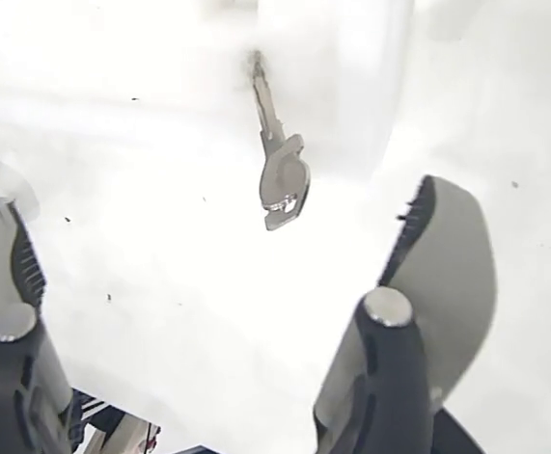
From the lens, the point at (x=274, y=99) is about seventeen centimetres away.
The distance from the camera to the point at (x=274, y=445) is forty-two centimetres.
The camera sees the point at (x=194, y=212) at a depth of twenty-seven centimetres.
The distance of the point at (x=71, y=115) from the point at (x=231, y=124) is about eight centimetres.
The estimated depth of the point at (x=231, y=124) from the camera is eighteen centimetres.
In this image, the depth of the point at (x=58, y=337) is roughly forty-seven centimetres.
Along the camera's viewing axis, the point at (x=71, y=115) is twenty centimetres out.
